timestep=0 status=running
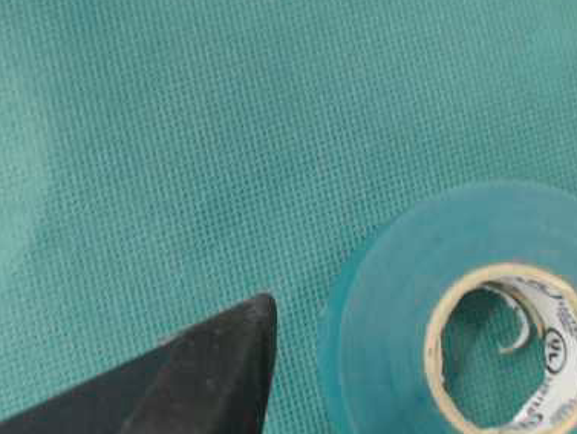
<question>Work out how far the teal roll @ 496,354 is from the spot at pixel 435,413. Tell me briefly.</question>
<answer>My estimate is 3.0 centimeters.</answer>
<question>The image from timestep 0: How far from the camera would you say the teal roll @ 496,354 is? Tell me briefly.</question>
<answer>21.6 centimeters or so.</answer>
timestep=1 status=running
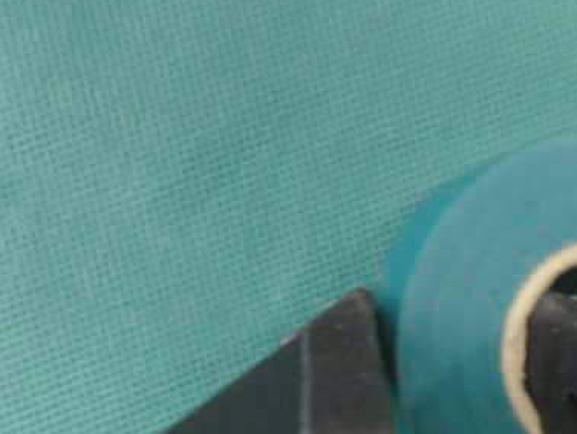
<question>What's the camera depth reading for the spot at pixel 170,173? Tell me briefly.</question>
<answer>Looks like 16.7 centimeters.</answer>
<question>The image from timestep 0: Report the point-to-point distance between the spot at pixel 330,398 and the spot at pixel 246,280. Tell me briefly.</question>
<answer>It comes to 3.0 centimeters.</answer>
